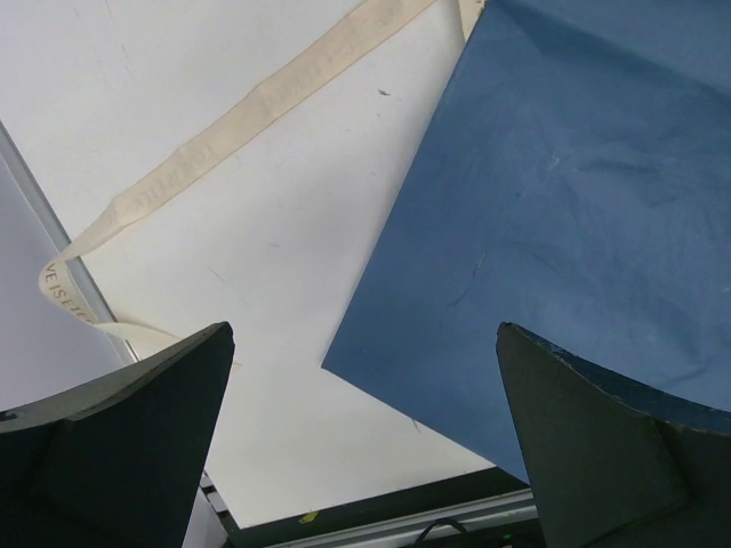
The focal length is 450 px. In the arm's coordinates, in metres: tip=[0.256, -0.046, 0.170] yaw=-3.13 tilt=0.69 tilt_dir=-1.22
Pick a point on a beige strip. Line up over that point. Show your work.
Beige strip: at (374, 22)
Spot straight below the gripper: (432, 259)
Offset right in the image ~ -0.038 m
Offset up in the image ~ 0.143 m
Image right, in the arm's axes = (cos(yaw), sin(yaw)) = (cos(-3.13), sin(-3.13)) = (-1.000, -0.012)
Image up, in the arm's axes = (-sin(yaw), cos(yaw)) = (0.012, -1.000)
Move = offset right * image right + offset up * image up = -0.038 * (-1.000, -0.012) + 0.143 * (0.012, -1.000) = (0.040, -0.143) m
Target = tip + move = (0.256, -0.046) + (0.040, -0.143) = (0.296, -0.189) m
Length of the move = sqrt(0.040**2 + (-0.143)**2) = 0.148 m
Lined up to begin with (within 0.02 m)? 0.148 >= 0.02, so no
